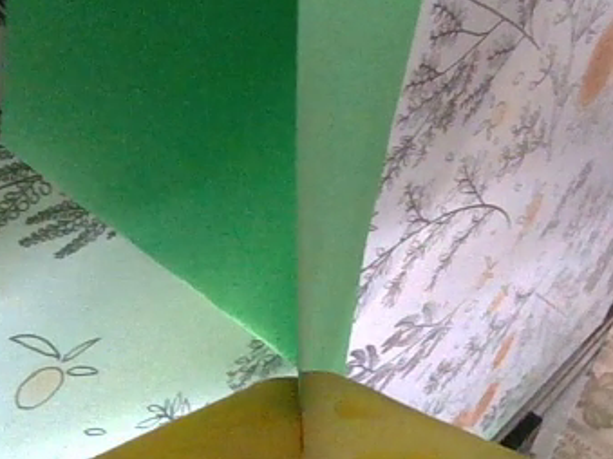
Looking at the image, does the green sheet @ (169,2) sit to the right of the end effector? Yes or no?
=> no
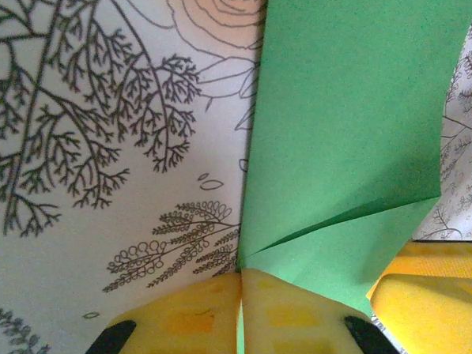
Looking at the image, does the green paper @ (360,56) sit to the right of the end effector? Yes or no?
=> yes
